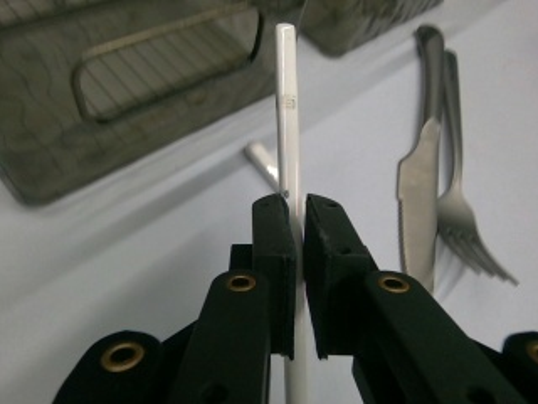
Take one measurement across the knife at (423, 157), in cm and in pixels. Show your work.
Physical size ≈ 1.9 cm
Opposite edges: (405, 157), (437, 158)
Size in pixels = sqrt((437 - 405)^2 + (158 - 157)^2) = 32 px
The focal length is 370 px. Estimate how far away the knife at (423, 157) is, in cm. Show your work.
Depth = focal length * physical size / size in pixels = 370 * 1.9 / 32 = 22.0 cm
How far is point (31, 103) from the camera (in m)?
0.116
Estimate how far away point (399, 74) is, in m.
0.247
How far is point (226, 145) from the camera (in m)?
0.192
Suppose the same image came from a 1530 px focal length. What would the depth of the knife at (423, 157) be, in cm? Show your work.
Depth = focal length * physical size / size in pixels = 1530 * 1.9 / 32 = 90.8 cm
